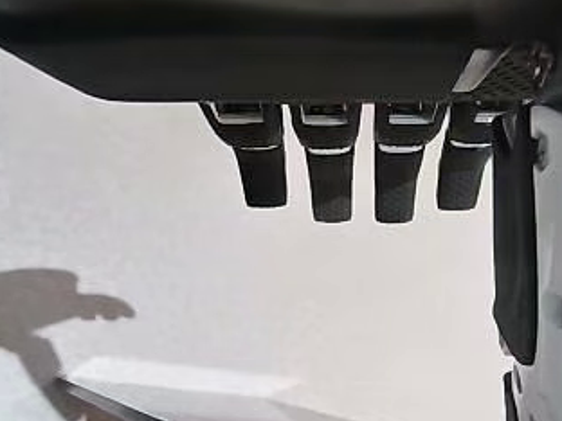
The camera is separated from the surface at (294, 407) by 81.1 cm.
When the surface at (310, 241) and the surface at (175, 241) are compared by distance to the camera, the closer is the surface at (175, 241).
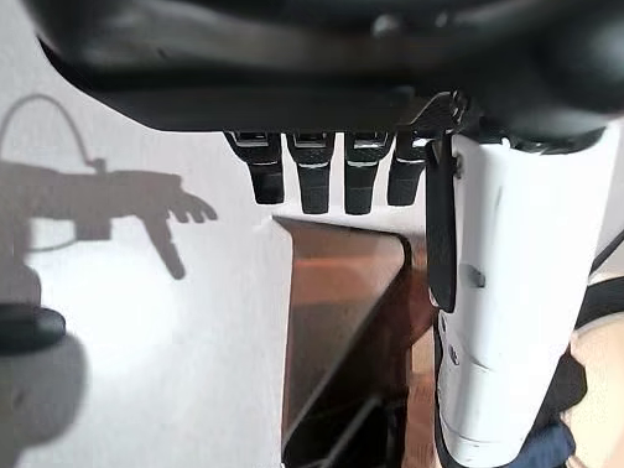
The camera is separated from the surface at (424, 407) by 39.1 cm.
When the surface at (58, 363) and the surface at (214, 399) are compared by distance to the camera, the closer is the surface at (58, 363).
